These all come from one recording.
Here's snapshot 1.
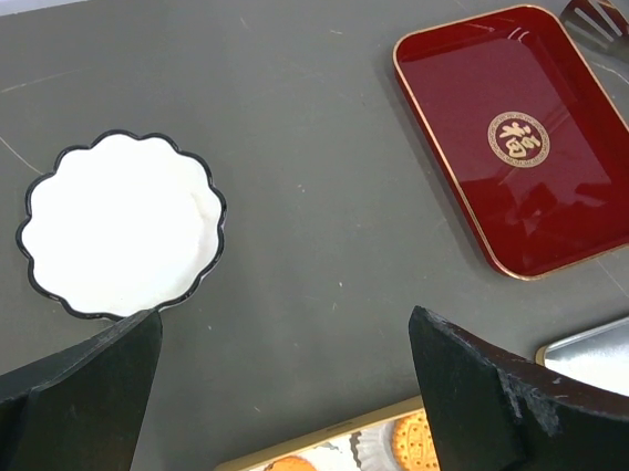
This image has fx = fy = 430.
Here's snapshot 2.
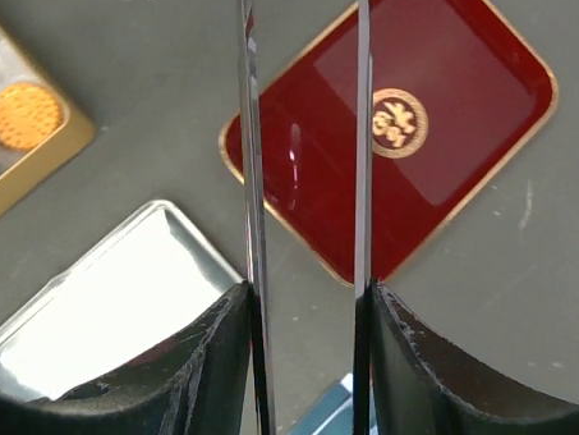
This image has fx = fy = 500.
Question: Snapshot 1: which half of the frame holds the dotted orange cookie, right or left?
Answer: Right.

